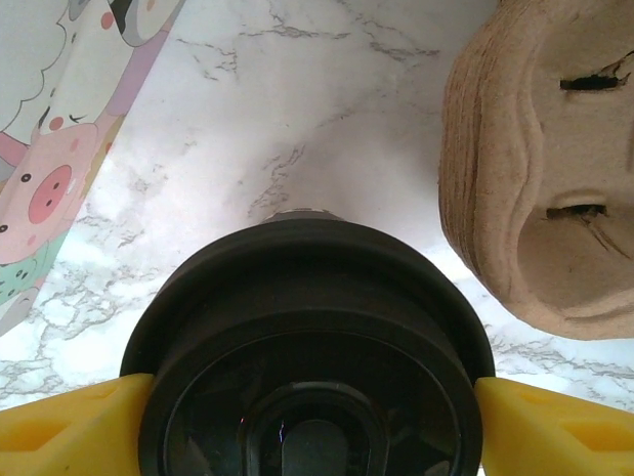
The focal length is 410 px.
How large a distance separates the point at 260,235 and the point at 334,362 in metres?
0.031

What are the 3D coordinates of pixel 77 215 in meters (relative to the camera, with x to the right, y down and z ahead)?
(-0.122, -0.012, 0.204)

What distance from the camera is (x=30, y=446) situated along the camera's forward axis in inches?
2.76

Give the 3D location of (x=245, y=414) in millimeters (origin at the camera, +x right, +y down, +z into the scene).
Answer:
(-15, 37, 84)

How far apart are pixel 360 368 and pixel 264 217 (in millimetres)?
129

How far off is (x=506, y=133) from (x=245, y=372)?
3.43 inches

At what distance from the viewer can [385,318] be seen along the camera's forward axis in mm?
78

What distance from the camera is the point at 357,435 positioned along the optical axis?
0.085m

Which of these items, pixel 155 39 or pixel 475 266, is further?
pixel 155 39

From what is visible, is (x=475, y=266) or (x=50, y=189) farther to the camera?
(x=50, y=189)

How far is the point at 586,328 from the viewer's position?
4.76 inches

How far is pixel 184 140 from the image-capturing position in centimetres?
19.0

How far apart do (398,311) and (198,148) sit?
143mm

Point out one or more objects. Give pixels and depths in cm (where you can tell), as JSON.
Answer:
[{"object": "pulp tray", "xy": [545, 166]}, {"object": "lidded coffee cup", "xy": [314, 340], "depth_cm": 8.0}, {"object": "black-lidded coffee", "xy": [312, 299], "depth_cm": 7.9}, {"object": "bag", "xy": [48, 125], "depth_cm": 13.5}]

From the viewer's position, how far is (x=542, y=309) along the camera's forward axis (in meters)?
0.120

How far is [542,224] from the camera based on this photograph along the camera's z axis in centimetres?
15.1

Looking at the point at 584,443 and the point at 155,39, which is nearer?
the point at 584,443

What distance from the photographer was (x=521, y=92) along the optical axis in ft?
0.339
